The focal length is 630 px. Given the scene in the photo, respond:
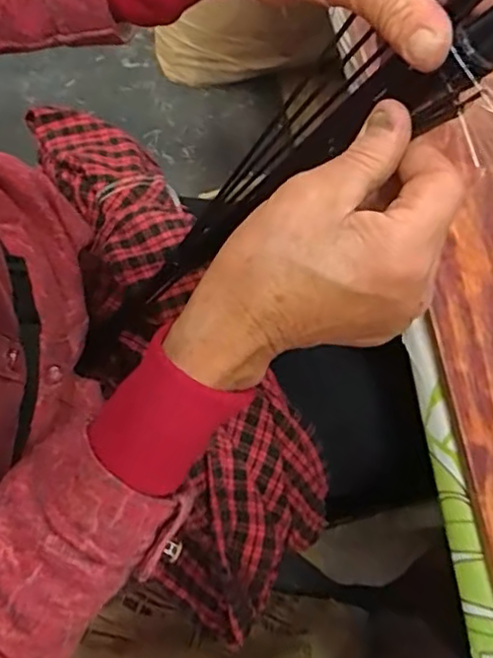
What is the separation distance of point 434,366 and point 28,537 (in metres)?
0.289

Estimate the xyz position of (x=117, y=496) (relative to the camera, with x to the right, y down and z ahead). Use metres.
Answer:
(-0.057, 0.070, 0.278)

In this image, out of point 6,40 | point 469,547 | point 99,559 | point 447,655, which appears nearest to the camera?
point 99,559

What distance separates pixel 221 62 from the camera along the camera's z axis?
1.237m

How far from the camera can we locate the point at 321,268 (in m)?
0.254

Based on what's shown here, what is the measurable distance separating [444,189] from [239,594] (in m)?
0.371

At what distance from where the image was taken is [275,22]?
1.096 meters

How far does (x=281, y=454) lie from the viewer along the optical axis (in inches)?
20.75

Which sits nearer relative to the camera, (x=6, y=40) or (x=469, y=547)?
(x=6, y=40)

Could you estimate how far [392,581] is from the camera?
1.114 m

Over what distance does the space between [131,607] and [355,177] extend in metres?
0.867

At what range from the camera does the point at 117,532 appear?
0.286 metres

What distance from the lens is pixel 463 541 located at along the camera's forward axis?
0.454m

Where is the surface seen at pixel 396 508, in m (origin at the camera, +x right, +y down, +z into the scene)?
(0.240, 0.288, 1.139)

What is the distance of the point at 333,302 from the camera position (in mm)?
258

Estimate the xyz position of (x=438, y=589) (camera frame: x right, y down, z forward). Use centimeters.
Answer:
(29.1, 39.7, 109.8)

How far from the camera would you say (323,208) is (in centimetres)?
26.3

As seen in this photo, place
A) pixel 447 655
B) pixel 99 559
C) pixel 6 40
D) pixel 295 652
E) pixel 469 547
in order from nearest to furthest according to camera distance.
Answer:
pixel 99 559
pixel 6 40
pixel 469 547
pixel 295 652
pixel 447 655

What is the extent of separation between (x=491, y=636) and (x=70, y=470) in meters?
0.305

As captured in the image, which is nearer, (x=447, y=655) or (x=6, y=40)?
(x=6, y=40)

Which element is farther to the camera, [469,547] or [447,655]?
[447,655]

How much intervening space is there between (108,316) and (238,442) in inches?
6.17

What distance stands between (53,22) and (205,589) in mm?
464
